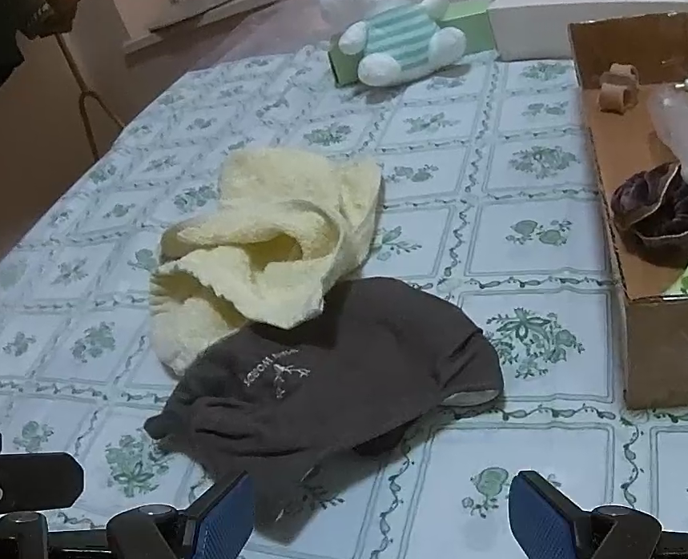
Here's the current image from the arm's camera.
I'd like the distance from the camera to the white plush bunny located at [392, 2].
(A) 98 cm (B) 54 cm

(B) 54 cm

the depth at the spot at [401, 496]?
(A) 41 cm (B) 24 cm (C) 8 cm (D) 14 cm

(B) 24 cm

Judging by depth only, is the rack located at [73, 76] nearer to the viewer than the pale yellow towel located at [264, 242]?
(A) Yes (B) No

(B) No

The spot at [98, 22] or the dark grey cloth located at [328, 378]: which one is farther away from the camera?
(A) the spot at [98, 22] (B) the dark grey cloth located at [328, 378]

(A) the spot at [98, 22]

